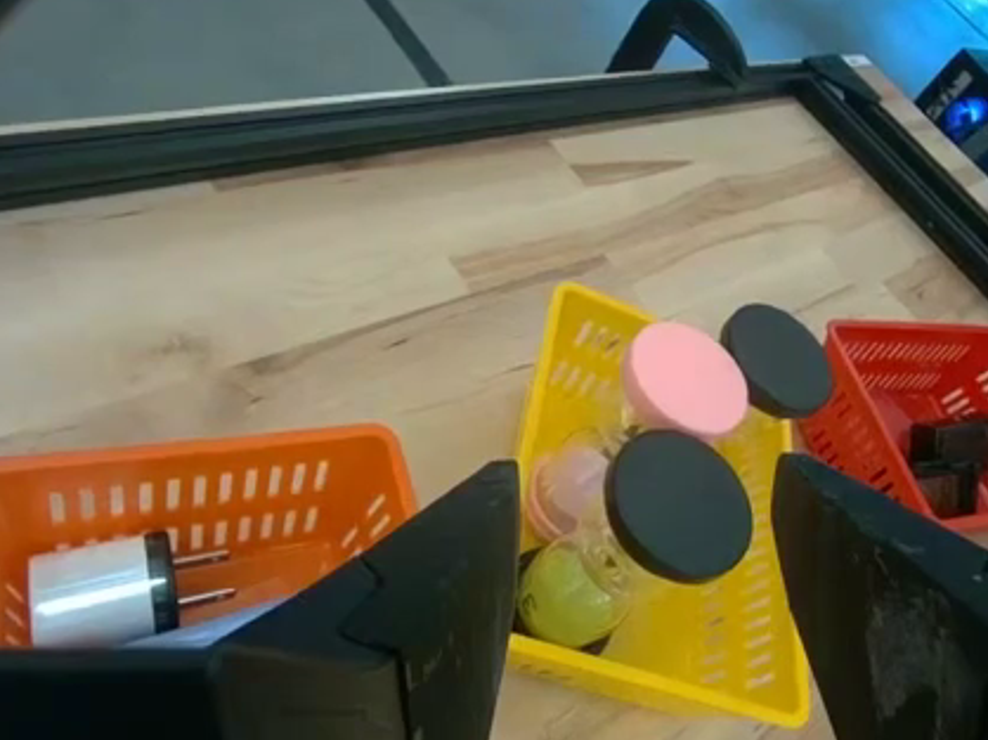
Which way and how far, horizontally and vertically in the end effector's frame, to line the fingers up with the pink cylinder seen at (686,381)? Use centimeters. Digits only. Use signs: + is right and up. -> [+2.2, -3.6]
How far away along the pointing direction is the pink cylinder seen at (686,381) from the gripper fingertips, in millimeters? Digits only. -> 134
